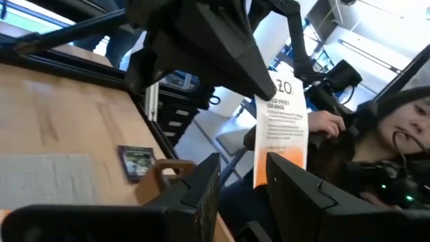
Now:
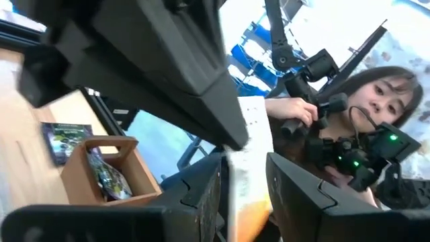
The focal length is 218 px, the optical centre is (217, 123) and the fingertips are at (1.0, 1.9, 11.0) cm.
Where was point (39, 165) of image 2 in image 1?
[118, 182]
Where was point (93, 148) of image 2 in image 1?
[162, 170]
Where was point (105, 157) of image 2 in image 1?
[168, 178]
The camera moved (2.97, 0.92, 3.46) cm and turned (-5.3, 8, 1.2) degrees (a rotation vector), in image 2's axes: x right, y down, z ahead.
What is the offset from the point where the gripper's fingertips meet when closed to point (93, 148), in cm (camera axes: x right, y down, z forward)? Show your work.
In image 1: (162, 170)
Lens distortion: small
With the camera's turn undone = (162, 170) rotated by (5.3, -8, -1.2) degrees = (130, 152)
Disparity in x = 130 − 93 = 37 px
Pixels from centre = 130 − 217 = -87 px
Depth = (focal length × move right − pixels from centre × move ahead) ÷ disparity = (218 × 2.97 − (-87) × 3.46) ÷ 37 = (647.46 − (-301.02)) ÷ 37 = 948.48 ÷ 37 = 25.6 cm
Right of the camera ≈ -14.6 cm
Down from the camera ≈ 3.1 cm
Offset = (right, down, depth) − fingertips = (-14.6, 3.1, 25.6) − (1.0, 1.9, 11.0) = (-15.6, 1.2, 14.6) cm
Between the fingers? no
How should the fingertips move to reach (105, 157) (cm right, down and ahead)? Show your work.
In image 1: (168, 178)
Lens distortion: small
With the camera's turn undone = (168, 178) rotated by (5.3, -8, -1.2) degrees = (137, 160)
Disparity in x = 137 − 105 = 32 px
Pixels from centre = 137 − 217 = -80 px
Depth = (focal length × move right − pixels from centre × move ahead) ÷ disparity = (218 × 2.97 − (-80) × 3.46) ÷ 32 = (647.46 − (-276.8)) ÷ 32 = 924.26 ÷ 32 = 28.9 cm
Right of the camera = (x − centre x) × depth ÷ focal length = (105 − 217) × 28.9 ÷ 218 = -14.8 cm
Down from the camera = (y − centre y) × depth ÷ focal length = (157 − 123) × 28.9 ÷ 218 = 4.5 cm
Offset = (right, down, depth) − fingertips = (-14.8, 4.5, 28.9) − (1.0, 1.9, 11.0) = (-15.8, 2.6, 17.9) cm
Between the fingers? no
